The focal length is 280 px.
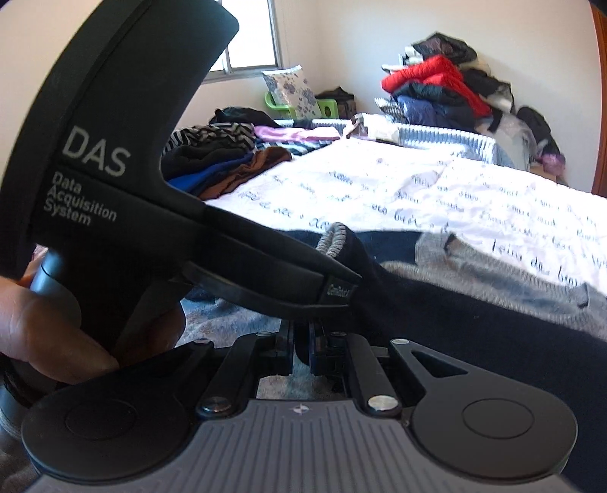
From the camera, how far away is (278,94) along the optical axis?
1.998 m

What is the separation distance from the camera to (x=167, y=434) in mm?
43

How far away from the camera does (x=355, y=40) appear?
208.1cm

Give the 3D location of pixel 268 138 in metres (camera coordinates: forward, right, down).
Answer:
(0.917, -0.112, -0.395)

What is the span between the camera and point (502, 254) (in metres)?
0.233

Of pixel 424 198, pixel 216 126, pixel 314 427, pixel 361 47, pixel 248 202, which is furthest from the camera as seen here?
pixel 361 47

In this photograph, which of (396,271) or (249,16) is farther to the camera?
(249,16)

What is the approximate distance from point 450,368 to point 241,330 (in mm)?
159

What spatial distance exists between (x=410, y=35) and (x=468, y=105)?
106.1cm

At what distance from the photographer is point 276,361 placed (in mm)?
88

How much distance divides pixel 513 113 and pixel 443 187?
188.6 cm

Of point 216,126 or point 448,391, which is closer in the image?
point 448,391

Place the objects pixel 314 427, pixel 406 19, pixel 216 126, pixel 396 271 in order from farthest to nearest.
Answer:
1. pixel 406 19
2. pixel 216 126
3. pixel 396 271
4. pixel 314 427

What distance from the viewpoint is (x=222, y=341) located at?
19.1 centimetres

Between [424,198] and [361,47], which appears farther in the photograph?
[361,47]

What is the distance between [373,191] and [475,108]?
5.055ft

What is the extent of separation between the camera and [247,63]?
1.993 metres

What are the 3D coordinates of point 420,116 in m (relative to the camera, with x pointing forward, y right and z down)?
(1.369, 0.676, -0.767)

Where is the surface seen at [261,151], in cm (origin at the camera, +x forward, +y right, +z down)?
(54.6, -8.0, -20.5)

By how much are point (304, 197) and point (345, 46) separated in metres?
2.646

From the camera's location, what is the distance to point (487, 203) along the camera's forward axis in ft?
1.096

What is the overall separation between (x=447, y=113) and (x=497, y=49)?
3.211 ft

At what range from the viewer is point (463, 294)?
17.4cm
